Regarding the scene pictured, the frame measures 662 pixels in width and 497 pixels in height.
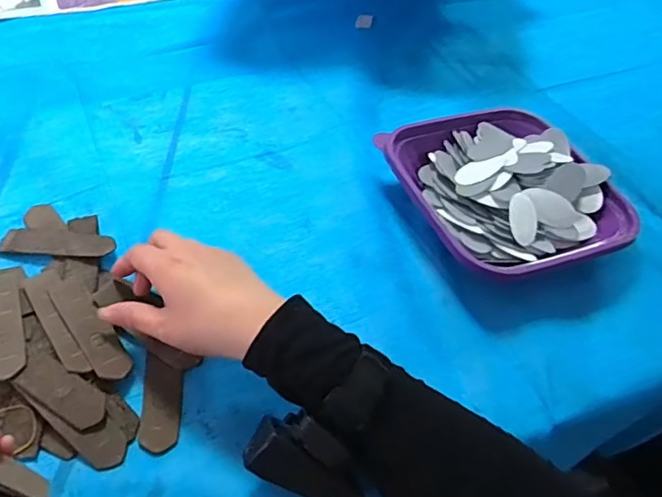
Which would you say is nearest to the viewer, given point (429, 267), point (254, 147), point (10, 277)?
point (10, 277)

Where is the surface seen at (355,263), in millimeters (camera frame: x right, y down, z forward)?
(19, 13, 464)

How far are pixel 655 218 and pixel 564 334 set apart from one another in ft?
0.646

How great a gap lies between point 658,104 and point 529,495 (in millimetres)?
503

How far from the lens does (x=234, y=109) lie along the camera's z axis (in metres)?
0.574

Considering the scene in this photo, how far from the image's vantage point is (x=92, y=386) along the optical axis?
0.357 metres

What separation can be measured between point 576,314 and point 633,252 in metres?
0.097

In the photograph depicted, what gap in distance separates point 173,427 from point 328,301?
0.152m

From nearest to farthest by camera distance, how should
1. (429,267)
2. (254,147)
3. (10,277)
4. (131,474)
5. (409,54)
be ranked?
(131,474) < (10,277) < (429,267) < (254,147) < (409,54)

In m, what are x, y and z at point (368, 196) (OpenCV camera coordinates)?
(0.033, -0.047, 0.512)

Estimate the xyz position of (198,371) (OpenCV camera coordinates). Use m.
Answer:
(-0.095, 0.087, 0.386)

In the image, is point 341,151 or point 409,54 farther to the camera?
point 409,54

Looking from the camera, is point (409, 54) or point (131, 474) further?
point (409, 54)

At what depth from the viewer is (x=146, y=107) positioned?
56.0cm

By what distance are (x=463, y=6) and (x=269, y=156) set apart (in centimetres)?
40.0

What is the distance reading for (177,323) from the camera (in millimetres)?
344

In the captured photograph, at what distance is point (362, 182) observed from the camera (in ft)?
1.715

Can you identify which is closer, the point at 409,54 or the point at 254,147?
the point at 254,147

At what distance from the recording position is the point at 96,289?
1.329 ft

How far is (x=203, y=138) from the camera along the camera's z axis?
1.768ft

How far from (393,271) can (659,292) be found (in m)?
0.229

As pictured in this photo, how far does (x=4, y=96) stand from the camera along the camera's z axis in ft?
1.744

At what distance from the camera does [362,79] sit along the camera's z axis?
24.48 inches
